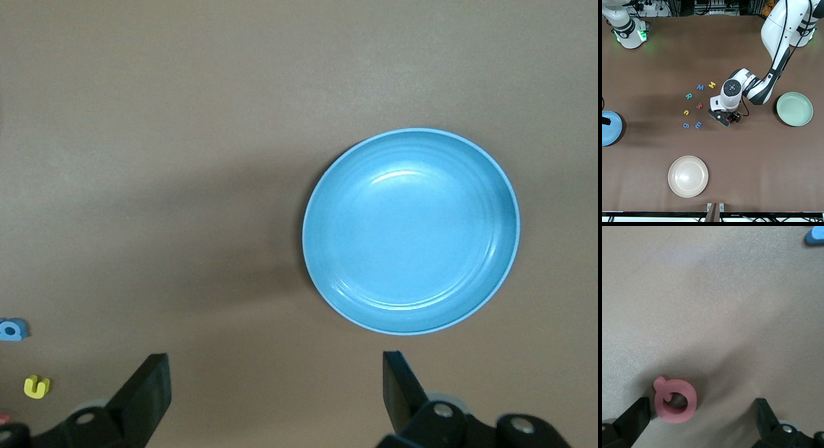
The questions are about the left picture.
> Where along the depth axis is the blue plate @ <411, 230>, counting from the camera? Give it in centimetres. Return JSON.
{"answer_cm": 35.1}
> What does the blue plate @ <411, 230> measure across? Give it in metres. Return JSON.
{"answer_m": 0.196}
